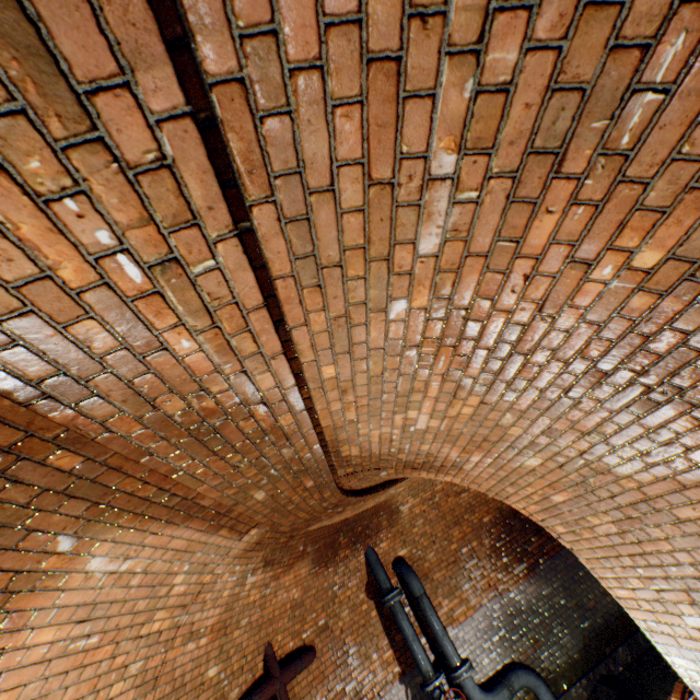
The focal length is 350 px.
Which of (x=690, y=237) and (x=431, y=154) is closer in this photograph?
(x=431, y=154)

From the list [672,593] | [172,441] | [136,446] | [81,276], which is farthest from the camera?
[672,593]

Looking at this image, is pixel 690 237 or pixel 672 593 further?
pixel 672 593

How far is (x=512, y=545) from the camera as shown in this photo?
7543 mm

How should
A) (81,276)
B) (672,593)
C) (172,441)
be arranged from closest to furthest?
(81,276) → (172,441) → (672,593)

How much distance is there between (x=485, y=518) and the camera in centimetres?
768

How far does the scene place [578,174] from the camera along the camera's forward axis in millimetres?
1038

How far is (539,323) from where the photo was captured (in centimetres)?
160

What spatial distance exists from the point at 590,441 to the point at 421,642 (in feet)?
19.4

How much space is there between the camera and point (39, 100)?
0.62m

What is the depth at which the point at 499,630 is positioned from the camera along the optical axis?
682 cm

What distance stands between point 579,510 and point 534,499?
44 cm

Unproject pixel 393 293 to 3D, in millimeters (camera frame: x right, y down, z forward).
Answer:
(187, -244, 1515)

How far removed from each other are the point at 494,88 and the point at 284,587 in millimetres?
6367

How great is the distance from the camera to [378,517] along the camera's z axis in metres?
6.74

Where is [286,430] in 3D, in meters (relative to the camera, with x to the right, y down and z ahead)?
(-0.39, 0.49, 2.12)

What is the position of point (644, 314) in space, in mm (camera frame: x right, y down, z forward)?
(1169, -141, 1388)

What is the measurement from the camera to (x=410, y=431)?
117 inches

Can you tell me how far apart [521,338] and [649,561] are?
237 centimetres

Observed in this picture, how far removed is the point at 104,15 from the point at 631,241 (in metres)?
1.49

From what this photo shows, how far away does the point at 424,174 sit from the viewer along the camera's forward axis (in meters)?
1.07

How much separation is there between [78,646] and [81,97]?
296 centimetres

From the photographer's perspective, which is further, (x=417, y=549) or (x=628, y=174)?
(x=417, y=549)
